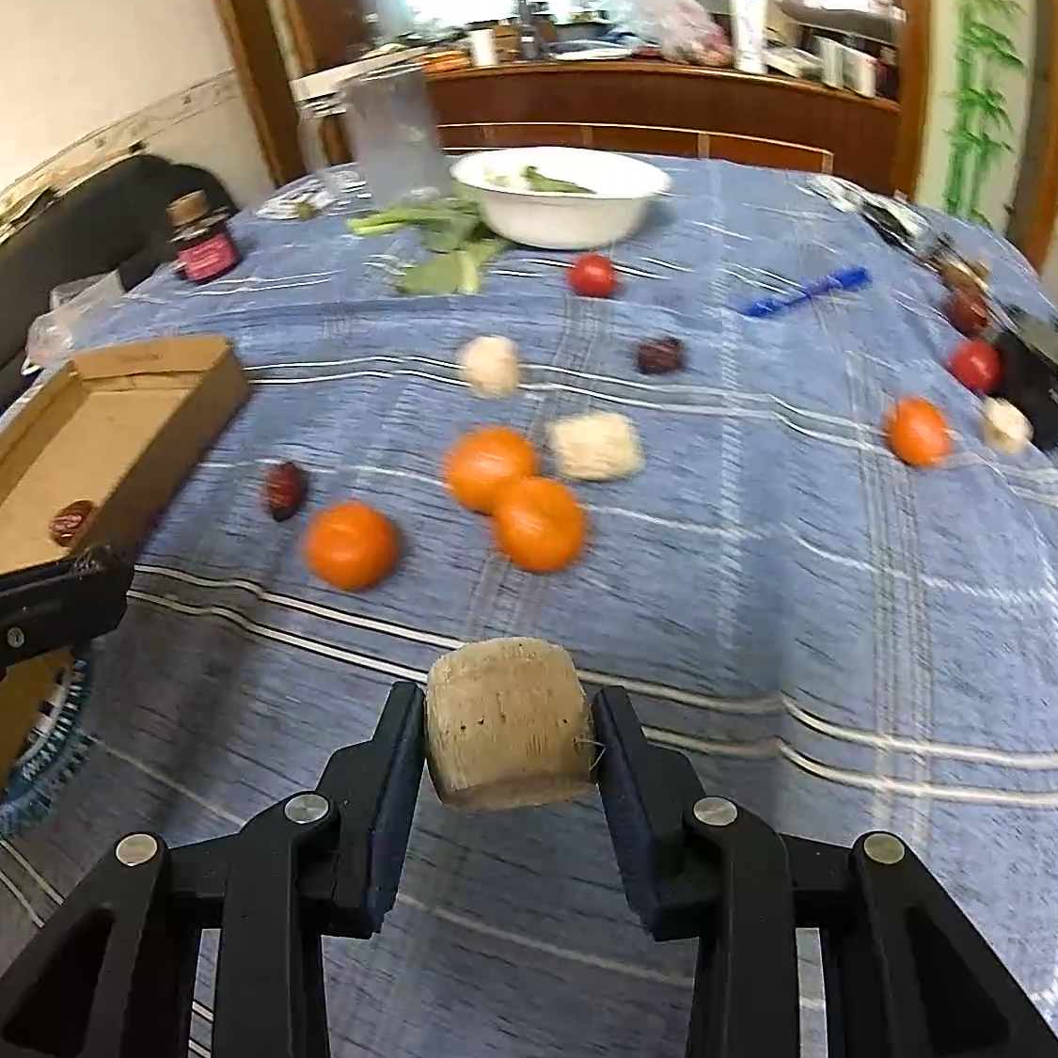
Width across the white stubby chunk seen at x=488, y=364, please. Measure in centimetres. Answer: 2.8 centimeters.
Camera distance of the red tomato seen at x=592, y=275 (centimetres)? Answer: 31.1 centimeters.
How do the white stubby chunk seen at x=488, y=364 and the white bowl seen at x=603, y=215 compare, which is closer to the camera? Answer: The white stubby chunk.
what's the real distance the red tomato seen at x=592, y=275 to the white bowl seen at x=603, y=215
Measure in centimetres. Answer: 6.2 centimeters.
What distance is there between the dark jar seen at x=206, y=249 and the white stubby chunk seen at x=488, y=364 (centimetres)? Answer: 37.8 centimeters.
